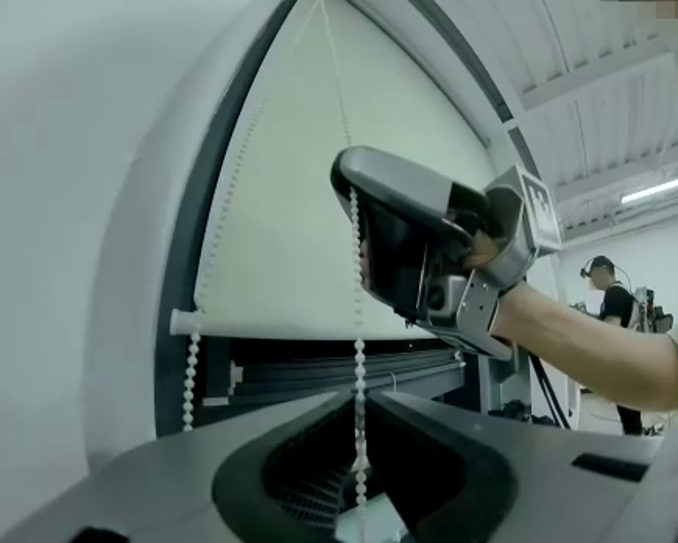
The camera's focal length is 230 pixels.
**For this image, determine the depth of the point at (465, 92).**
Depth: 98.3cm.

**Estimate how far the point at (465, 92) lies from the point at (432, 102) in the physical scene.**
43.9cm or so.

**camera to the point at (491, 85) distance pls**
The camera is 103.5cm from the point at (491, 85).

